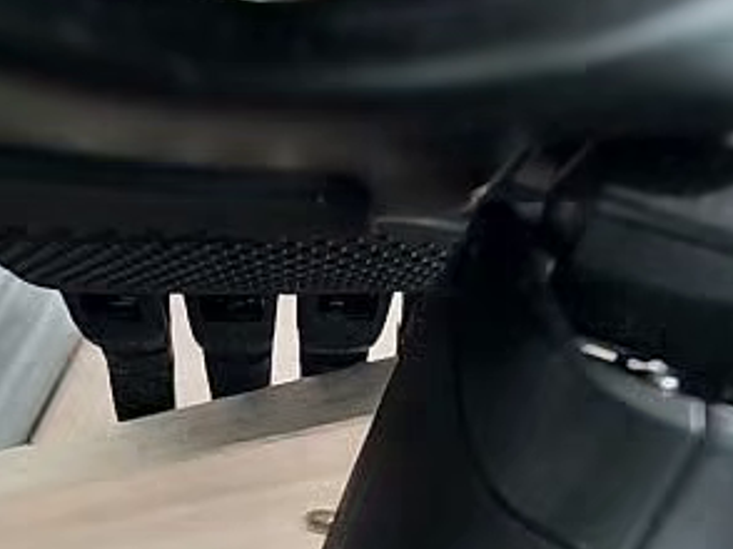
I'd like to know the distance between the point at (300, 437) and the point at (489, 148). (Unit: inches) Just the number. 2.6
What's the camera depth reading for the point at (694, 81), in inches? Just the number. 2.3
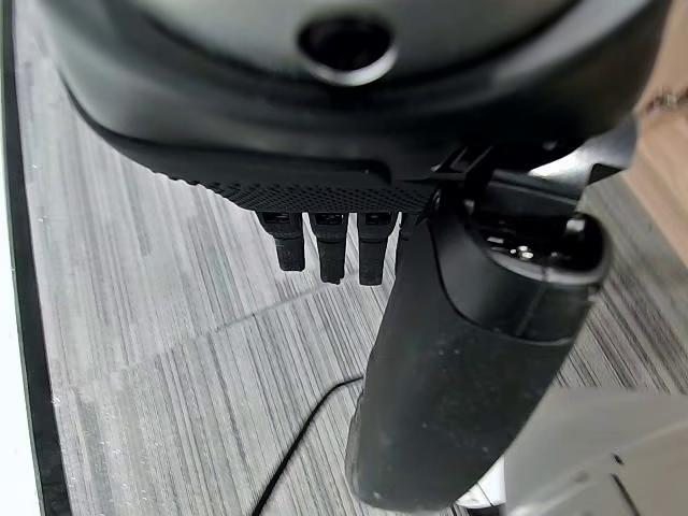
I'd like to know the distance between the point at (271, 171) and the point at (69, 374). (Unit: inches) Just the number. 33.9
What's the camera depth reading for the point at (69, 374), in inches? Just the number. 26.0
